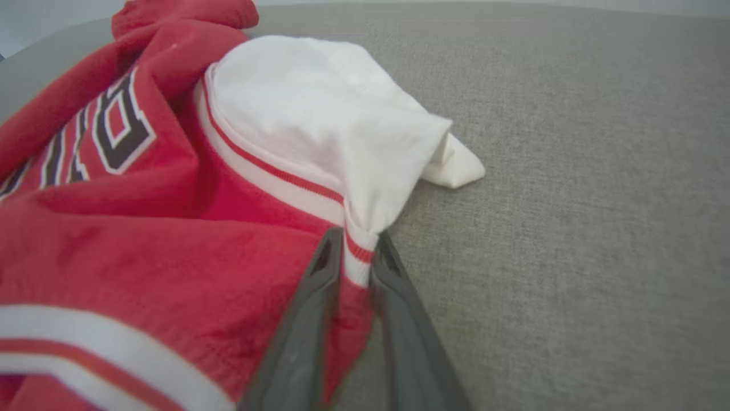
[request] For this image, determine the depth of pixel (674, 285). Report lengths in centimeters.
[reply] 8.5 cm
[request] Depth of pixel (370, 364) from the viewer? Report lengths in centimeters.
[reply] 8.8 cm
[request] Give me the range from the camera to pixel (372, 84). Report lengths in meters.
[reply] 0.123 m
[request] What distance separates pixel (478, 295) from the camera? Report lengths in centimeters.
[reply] 9.3 cm
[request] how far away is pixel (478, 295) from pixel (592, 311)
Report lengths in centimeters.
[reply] 3.5 cm
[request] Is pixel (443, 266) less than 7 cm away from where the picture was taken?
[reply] Nope
